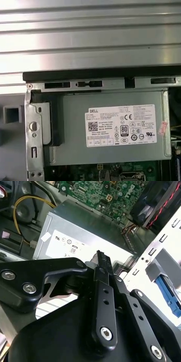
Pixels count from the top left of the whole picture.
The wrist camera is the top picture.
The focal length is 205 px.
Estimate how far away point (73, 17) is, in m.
0.38
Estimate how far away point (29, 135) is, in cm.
20.8
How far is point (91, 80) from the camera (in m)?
0.21
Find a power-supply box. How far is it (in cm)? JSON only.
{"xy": [113, 126], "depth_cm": 22.3}
